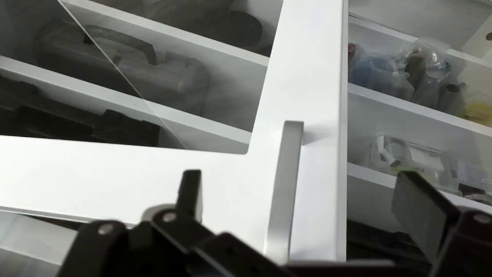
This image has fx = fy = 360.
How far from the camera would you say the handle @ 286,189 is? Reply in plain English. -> It's about 19.9 cm away.
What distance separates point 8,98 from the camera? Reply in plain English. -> 53.2 cm, roughly.
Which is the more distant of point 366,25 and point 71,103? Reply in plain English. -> My answer is point 366,25.
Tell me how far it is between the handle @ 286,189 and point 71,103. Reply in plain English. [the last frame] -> Roughly 48.2 cm.
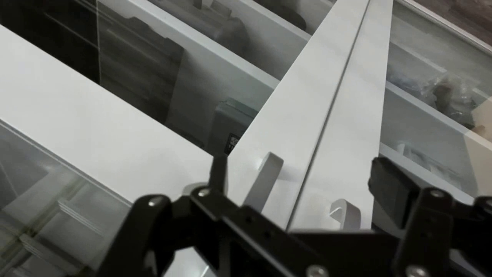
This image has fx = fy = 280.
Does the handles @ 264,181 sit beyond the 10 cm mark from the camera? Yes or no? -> yes
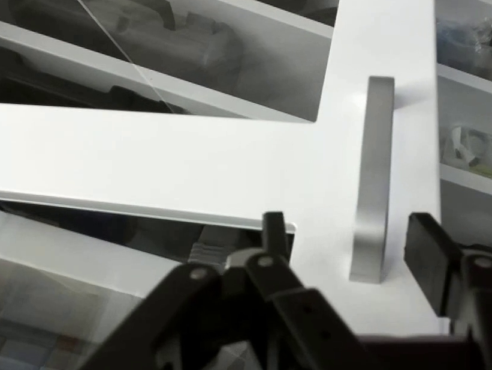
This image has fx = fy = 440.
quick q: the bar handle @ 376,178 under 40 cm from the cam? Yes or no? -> yes
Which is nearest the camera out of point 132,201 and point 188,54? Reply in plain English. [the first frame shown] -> That's point 132,201.
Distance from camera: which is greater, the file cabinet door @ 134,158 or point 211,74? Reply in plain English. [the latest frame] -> It's point 211,74.
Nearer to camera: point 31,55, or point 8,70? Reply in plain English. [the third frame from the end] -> That would be point 8,70.
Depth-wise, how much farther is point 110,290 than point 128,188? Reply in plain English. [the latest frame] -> Around 15.3 cm, I think.
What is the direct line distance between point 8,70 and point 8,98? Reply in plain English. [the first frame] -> 5.4 cm or so.
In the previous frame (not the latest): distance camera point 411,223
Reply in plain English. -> 9.3 cm, roughly.
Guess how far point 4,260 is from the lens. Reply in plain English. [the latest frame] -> 37.2 cm or so.
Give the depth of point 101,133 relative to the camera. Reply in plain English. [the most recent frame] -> Looks like 24.6 cm.
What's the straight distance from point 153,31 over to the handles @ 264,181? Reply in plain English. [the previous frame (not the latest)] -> roughly 32.9 cm
